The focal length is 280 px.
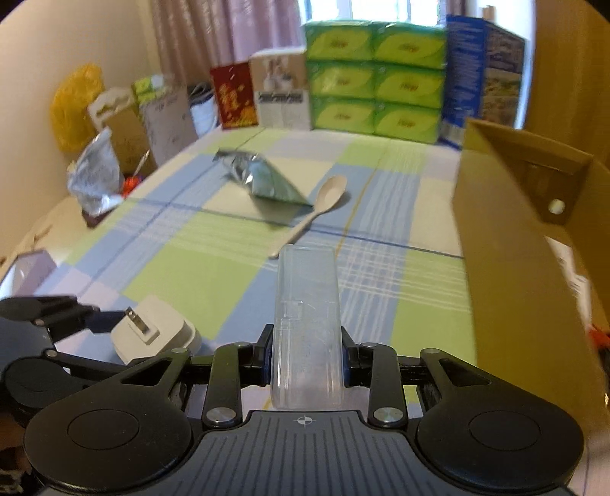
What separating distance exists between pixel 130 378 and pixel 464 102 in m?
0.591

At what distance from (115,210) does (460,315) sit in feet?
1.808

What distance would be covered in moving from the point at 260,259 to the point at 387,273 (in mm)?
138

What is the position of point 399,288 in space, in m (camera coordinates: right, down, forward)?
(0.095, 0.024, 0.270)

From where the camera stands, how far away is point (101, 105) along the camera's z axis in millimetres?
1025

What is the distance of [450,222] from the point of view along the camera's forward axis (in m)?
0.332

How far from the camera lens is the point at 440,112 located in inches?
18.10

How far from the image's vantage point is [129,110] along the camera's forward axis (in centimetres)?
90.8

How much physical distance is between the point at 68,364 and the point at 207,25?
1.803m

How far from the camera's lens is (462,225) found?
0.295m

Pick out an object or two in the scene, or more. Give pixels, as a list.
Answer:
- clear plastic case (305,327)

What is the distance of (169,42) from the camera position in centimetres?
131.3

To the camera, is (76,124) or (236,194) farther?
(76,124)

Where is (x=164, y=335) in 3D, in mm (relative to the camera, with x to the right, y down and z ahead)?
(-100, 52, 186)

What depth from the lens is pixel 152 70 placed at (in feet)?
4.893

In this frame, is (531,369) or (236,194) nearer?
(531,369)

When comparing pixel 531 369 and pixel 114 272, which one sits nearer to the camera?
pixel 531 369

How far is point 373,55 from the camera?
1.348ft
